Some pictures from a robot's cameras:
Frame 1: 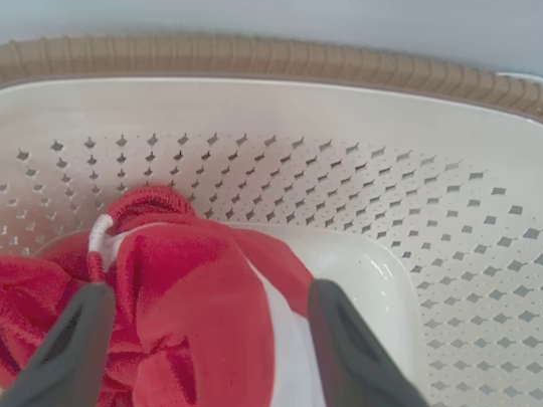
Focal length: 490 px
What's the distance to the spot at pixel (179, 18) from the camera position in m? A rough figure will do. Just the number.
0.19
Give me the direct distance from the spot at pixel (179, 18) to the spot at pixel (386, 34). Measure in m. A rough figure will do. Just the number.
0.09
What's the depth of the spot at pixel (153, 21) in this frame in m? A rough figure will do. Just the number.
0.19
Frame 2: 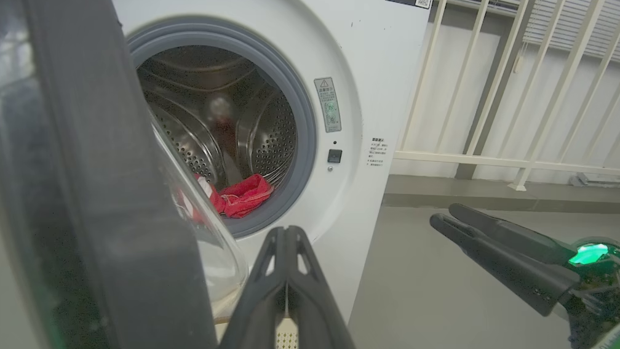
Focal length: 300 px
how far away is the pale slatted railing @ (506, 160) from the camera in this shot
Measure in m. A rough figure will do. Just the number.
1.68
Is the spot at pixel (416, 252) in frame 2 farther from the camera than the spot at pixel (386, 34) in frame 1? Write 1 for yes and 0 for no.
1
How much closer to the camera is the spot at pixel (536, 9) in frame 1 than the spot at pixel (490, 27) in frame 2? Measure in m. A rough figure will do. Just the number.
1.30
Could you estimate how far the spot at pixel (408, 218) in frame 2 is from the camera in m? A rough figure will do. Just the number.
1.40
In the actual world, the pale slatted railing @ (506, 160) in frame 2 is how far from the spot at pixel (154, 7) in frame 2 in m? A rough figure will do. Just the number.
1.81
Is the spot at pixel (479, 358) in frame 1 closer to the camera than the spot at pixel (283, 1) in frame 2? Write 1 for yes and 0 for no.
1
